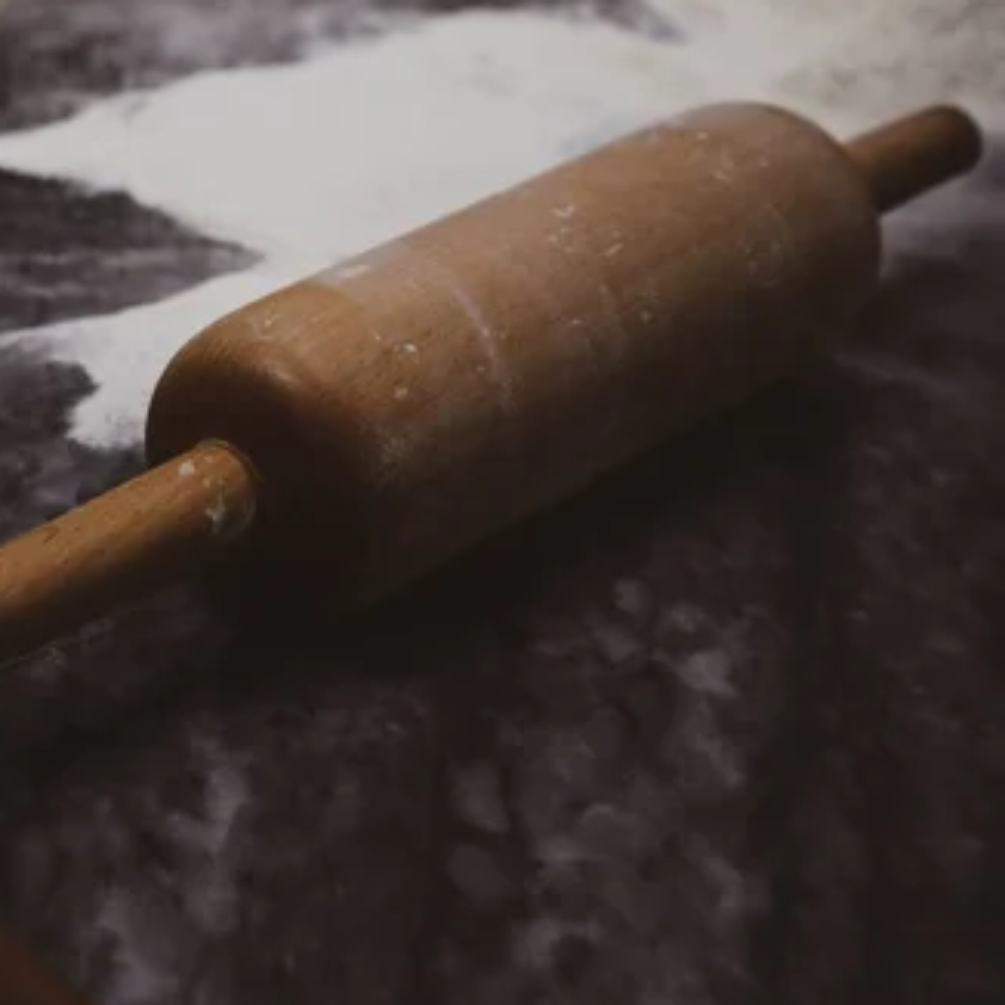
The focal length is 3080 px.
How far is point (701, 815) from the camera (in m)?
0.887
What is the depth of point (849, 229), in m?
1.010
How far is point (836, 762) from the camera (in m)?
0.909
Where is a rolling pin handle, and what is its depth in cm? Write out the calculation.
Location: (917, 155)
Edges: (864, 174), (978, 131)
Apparent size = √((978 - 864)² + (174 - 131)²) = 122 px
Real size ≈ 4.3 cm
Distance from the camera = focal length × real size / apparent size = 3080 × 4.3 / 122 = 108.6 cm
